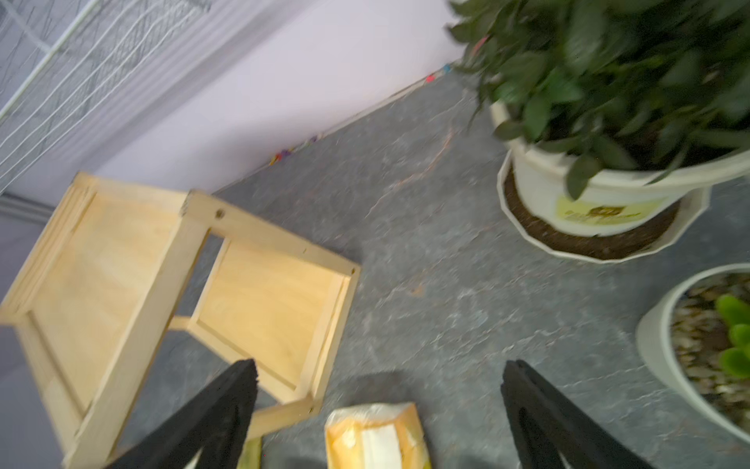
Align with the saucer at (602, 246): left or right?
Right

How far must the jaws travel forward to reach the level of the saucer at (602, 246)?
About 157 mm

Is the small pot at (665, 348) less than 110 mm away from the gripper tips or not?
No

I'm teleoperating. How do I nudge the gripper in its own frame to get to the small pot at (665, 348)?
174 mm to the right, 43 mm down, 51 mm forward

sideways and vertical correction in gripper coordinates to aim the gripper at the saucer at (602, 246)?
215 mm to the right, 38 mm down

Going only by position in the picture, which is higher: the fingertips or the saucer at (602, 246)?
The saucer at (602, 246)

